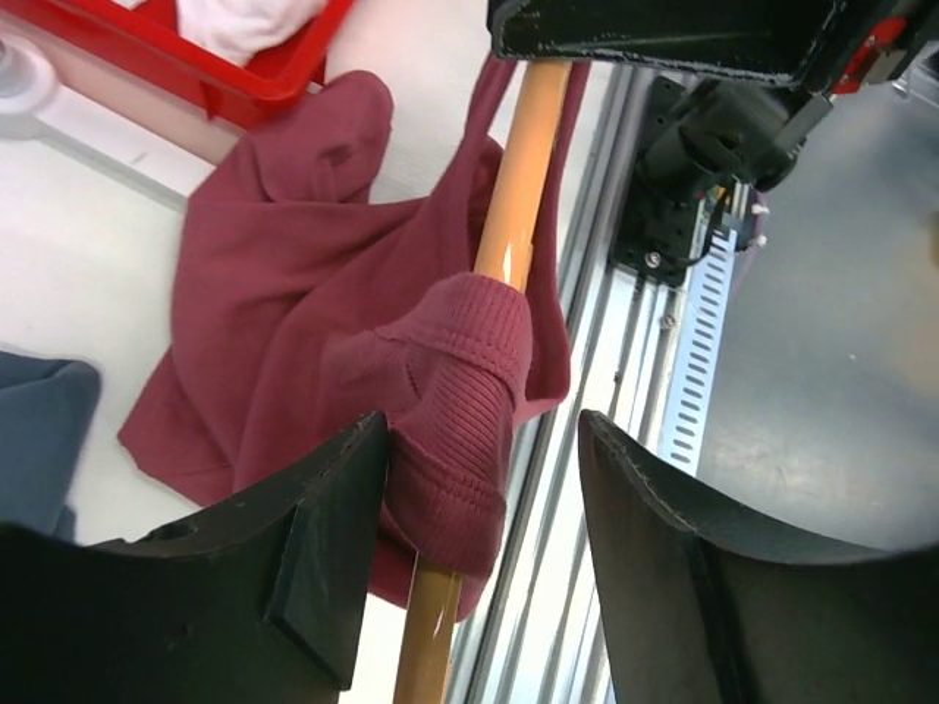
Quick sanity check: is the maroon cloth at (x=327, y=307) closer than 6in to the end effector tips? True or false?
False
